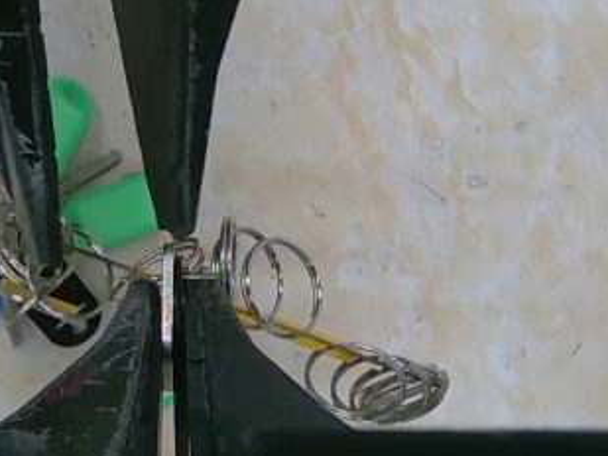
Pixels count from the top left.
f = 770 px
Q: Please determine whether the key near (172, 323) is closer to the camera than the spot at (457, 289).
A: yep
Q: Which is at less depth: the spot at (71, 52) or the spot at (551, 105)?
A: That would be the spot at (71, 52).
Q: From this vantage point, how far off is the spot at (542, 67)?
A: The camera is 38.2cm from the spot at (542, 67).
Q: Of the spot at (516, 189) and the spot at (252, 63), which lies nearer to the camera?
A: The spot at (252, 63) is the nearer one.
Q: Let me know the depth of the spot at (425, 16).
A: Roughly 35.5cm.
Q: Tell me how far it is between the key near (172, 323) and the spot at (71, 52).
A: Straight line: 19.5cm.
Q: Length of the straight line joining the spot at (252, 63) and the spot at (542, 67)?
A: Around 15.0cm, point to point.
